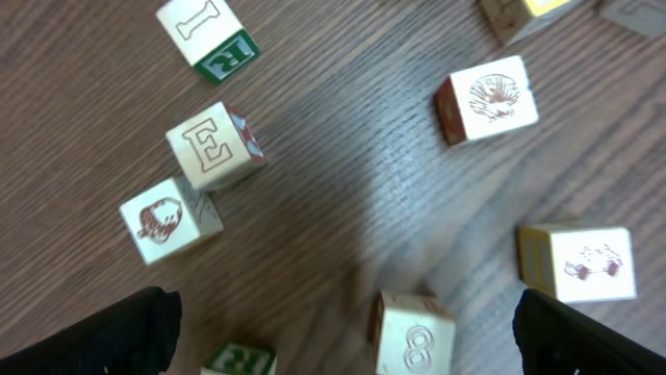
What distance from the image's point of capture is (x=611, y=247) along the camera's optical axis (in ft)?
0.45

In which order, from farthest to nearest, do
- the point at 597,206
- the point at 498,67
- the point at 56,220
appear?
the point at 56,220
the point at 597,206
the point at 498,67

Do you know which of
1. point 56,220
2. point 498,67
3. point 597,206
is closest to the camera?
point 498,67

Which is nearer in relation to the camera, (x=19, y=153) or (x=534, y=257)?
(x=534, y=257)

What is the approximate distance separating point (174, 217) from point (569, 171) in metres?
0.19

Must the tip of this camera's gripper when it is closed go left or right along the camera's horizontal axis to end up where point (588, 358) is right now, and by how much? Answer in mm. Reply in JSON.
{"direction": "right", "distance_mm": 52}

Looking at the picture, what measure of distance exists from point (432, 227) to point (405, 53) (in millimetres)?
90

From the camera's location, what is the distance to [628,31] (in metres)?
0.17

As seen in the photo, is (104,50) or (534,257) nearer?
(534,257)

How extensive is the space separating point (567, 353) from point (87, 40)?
250 mm

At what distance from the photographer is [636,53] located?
165 mm

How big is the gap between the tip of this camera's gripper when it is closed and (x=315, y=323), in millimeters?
90

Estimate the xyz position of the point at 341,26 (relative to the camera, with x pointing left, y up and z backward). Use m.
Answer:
(-0.004, 0.085, -0.177)

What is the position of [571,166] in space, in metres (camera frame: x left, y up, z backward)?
(-0.119, 0.011, -0.168)

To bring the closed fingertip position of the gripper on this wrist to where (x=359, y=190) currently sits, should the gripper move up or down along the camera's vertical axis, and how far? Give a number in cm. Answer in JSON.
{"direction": "up", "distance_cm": 3.3}

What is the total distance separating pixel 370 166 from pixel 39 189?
0.19 metres

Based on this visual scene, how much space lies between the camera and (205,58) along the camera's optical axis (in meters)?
0.15

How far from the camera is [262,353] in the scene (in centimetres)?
17.4

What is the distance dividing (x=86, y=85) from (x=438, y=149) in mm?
196

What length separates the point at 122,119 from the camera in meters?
0.18

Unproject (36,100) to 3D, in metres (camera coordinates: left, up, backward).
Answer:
(0.169, 0.050, -0.190)

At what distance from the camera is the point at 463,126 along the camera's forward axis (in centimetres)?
14.3

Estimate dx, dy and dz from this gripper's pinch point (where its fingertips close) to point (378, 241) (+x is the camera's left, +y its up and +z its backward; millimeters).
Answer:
(-24, 6, -79)

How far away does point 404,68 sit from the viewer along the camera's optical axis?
174mm

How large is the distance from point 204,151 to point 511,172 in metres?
0.15

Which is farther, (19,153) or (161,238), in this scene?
(19,153)

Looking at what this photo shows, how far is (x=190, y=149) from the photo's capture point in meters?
0.15
